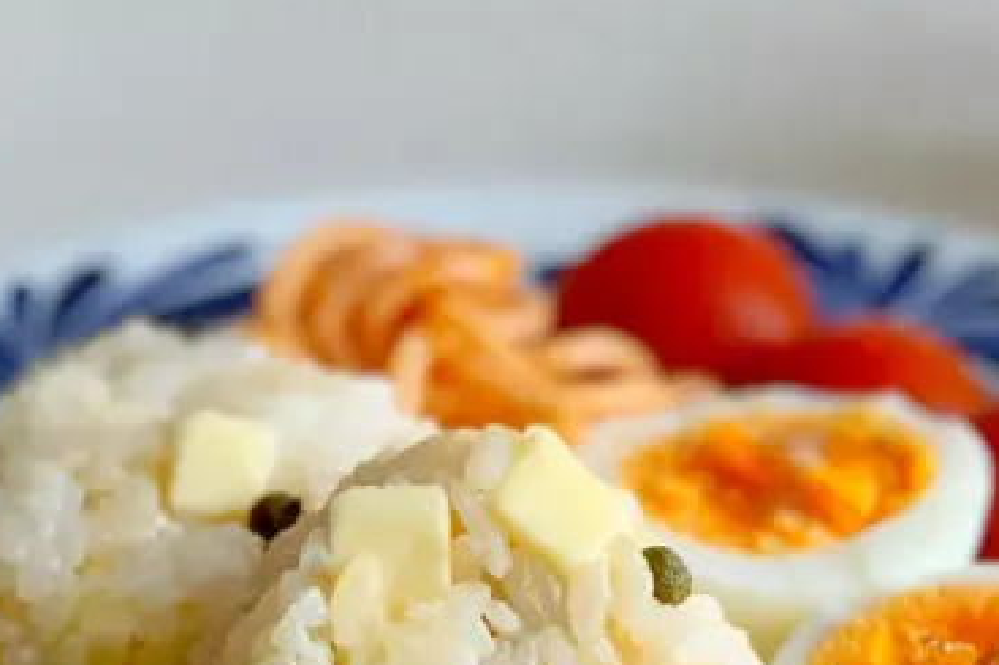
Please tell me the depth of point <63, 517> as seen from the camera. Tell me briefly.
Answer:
Its depth is about 21.7 inches.
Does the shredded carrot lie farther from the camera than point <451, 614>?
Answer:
Yes.
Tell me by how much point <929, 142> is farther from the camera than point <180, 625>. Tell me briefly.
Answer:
The gap is 8.7 inches.
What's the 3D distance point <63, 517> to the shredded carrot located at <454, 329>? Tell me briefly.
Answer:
3.5 inches or so.
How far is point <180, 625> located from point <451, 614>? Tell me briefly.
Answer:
The distance is about 1.6 inches.
